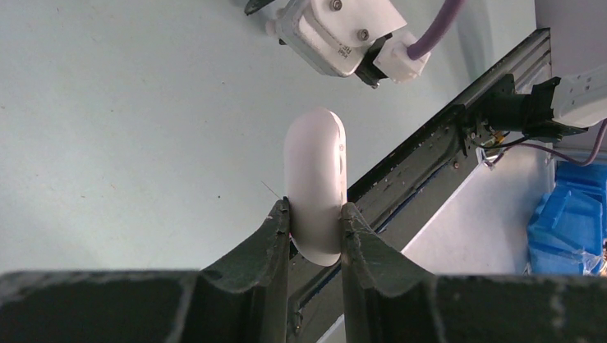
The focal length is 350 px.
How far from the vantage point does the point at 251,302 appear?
6.4 cm

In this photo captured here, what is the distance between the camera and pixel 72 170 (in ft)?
0.830

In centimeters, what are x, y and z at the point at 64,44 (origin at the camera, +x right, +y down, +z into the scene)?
(-15.8, -8.4, 24.0)

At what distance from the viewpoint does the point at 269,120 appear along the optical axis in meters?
0.343

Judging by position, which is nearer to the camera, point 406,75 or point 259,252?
point 259,252

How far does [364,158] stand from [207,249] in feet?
0.695

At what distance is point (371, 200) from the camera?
0.449 metres

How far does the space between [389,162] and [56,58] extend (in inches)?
14.34

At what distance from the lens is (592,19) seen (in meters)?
0.663

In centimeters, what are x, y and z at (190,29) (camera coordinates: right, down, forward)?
(-9.1, -11.4, 28.7)

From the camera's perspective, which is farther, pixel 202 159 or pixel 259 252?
pixel 202 159

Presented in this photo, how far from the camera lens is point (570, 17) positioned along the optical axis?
688mm

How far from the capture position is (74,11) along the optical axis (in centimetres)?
24.0

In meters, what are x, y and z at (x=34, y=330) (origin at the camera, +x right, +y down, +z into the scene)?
(-0.024, 0.014, 0.033)

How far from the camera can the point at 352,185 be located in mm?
429

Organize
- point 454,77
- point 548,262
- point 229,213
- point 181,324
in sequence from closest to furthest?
point 181,324, point 229,213, point 454,77, point 548,262

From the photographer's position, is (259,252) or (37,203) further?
(37,203)

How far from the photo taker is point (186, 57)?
0.944ft

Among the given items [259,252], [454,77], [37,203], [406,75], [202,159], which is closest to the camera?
[259,252]

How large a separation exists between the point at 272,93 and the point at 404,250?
1.004 feet

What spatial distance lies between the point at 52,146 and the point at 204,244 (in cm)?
13.7

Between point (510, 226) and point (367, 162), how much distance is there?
49.5 centimetres

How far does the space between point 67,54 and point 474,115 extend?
1.778ft
